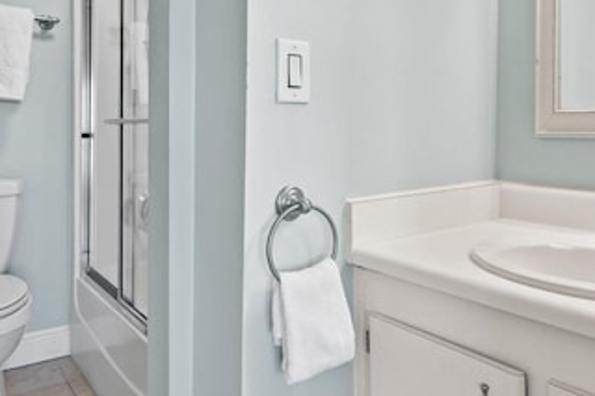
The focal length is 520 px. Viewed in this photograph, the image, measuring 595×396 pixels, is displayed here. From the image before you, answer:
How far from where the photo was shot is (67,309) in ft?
8.92

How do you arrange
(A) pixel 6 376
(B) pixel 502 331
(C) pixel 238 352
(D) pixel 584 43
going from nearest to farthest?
1. (B) pixel 502 331
2. (C) pixel 238 352
3. (D) pixel 584 43
4. (A) pixel 6 376

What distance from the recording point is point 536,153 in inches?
56.0

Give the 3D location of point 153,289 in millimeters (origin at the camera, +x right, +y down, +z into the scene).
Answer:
(-321, 198, 1249)

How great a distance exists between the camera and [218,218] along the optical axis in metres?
1.13

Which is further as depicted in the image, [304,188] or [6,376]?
[6,376]

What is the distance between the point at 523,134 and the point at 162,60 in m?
1.01

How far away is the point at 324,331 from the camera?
1089 mm

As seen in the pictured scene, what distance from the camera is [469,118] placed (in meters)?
1.42

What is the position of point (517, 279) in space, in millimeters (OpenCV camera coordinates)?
(393, 141, 920)

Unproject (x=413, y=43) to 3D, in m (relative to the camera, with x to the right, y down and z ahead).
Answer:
(0.29, -0.39, 1.25)

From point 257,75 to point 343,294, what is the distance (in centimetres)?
49

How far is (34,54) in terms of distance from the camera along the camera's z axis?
2473 mm

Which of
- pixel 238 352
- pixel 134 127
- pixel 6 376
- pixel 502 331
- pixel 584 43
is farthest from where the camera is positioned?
pixel 6 376

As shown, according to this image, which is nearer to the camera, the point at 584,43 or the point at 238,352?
the point at 238,352

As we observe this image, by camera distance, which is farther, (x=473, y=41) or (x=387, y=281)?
(x=473, y=41)

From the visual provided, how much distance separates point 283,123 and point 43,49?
193 cm

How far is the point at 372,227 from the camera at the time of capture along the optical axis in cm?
120

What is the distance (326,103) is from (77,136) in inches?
71.9

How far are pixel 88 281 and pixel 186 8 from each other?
5.59ft

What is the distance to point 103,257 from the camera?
245cm

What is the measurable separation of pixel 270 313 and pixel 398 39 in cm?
69

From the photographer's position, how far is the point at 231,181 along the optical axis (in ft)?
3.53
